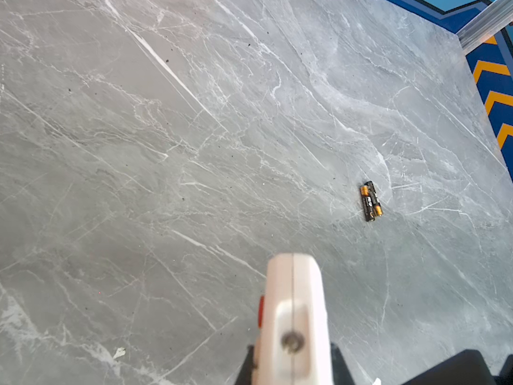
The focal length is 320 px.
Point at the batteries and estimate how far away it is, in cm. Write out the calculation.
Pixel: (370, 201)
Opposite edges: (364, 183), (375, 219)
Apparent size = sqrt((375 - 364)**2 + (219 - 183)**2) = 38 px
Real size ~ 4.5 cm
Depth = focal length * real size / apparent size = 320 * 4.5 / 38 = 37.9 cm
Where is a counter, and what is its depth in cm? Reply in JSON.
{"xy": [97, 149], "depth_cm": 26.6}
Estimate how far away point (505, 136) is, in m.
0.726
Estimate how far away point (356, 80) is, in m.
0.488
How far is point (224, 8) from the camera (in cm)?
39.5
